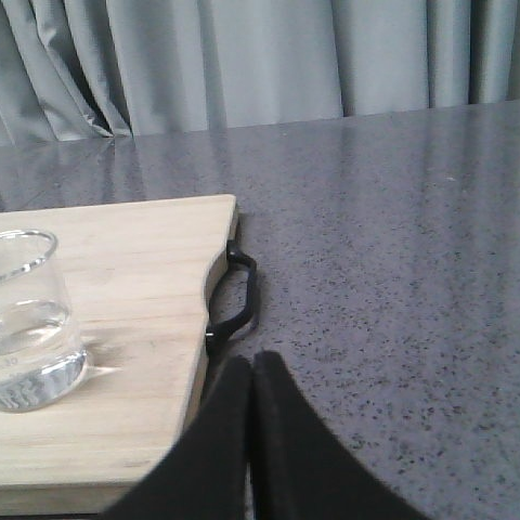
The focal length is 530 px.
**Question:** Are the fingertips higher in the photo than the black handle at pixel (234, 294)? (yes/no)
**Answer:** No.

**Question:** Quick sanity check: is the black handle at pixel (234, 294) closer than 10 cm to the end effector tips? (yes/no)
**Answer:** No.

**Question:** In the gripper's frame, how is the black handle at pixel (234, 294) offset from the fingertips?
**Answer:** 1.2 cm to the left, 6.6 cm down and 18.8 cm forward.

